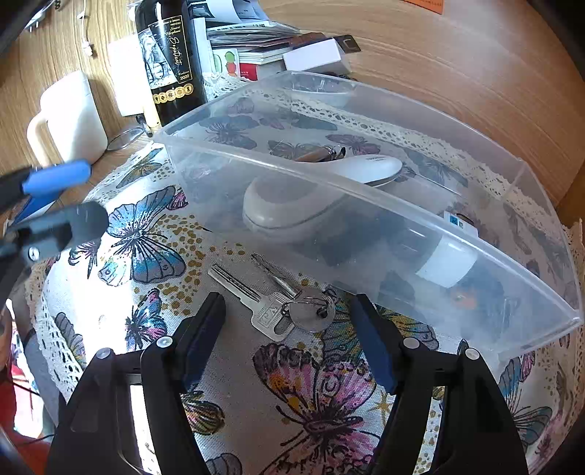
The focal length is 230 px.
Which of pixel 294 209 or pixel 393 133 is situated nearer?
pixel 294 209

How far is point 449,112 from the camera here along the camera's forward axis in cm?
21.9

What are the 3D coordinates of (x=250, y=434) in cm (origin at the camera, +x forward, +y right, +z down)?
(7.7, -1.7, 9.1)

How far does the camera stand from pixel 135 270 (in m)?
0.127

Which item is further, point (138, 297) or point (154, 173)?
point (154, 173)

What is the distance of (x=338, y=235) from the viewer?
0.283ft

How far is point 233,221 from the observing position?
4.76 inches

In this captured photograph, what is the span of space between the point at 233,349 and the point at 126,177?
206 millimetres

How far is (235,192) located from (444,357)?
111 millimetres

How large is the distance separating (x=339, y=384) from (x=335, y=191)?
0.296 ft

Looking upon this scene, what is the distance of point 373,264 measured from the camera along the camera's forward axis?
3.57 inches

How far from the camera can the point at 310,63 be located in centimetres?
21.1

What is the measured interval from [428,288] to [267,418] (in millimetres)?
95

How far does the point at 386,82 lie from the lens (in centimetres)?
24.0

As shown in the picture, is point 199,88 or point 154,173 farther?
point 199,88

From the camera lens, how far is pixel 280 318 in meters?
0.114

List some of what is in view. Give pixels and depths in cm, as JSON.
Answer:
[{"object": "bin", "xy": [365, 175], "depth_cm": 14.5}]

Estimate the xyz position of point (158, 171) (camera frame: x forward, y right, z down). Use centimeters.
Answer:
(18.6, -12.4, -6.8)
